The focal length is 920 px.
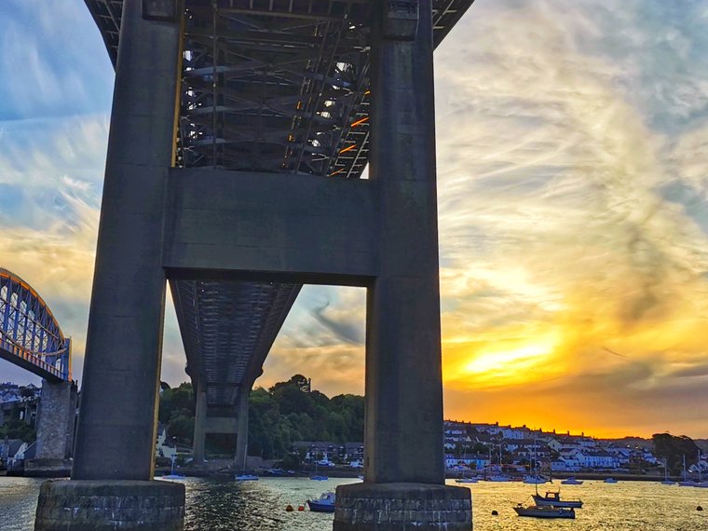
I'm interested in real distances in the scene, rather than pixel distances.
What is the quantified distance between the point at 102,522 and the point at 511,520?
54.9 metres

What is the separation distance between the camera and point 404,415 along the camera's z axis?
1135 inches

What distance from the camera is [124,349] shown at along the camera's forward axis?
2820cm

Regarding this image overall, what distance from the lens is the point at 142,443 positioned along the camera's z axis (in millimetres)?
27875

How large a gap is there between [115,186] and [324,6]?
1286cm

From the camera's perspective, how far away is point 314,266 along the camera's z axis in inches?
1187

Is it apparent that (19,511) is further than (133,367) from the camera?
Yes

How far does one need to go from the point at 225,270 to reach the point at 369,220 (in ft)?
16.5

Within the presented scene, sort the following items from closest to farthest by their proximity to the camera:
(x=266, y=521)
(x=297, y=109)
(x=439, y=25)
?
(x=439, y=25) < (x=297, y=109) < (x=266, y=521)

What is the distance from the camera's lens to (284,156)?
178ft

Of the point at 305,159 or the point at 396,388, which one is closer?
the point at 396,388

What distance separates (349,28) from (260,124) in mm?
10863

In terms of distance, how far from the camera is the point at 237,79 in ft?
153

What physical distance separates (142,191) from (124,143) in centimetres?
170

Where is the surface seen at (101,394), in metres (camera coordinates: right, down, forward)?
(-7.55, 3.83, 27.74)

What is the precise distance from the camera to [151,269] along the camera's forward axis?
2894cm

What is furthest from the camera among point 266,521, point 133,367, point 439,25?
point 266,521

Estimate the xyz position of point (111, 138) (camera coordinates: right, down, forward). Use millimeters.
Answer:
(-7876, -4134, 29694)

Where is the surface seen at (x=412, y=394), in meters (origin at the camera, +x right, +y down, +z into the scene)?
(1.82, 4.02, 28.97)

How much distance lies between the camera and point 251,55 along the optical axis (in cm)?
4347

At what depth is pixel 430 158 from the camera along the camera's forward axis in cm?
3103

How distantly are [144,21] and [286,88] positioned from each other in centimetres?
1789
